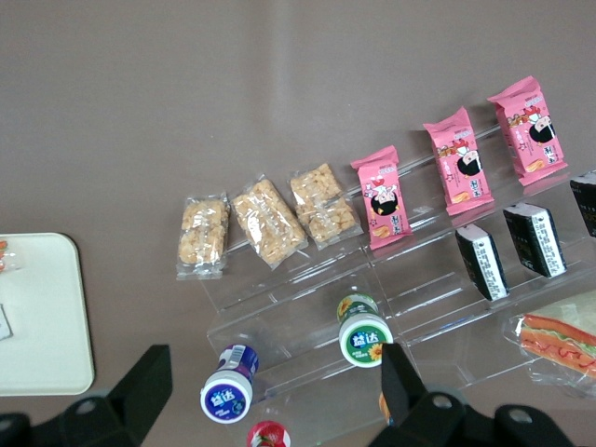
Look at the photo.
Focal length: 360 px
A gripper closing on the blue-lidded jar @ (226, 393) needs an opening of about 49mm.
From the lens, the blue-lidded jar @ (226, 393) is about 386mm away.
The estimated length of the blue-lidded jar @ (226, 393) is 93mm.
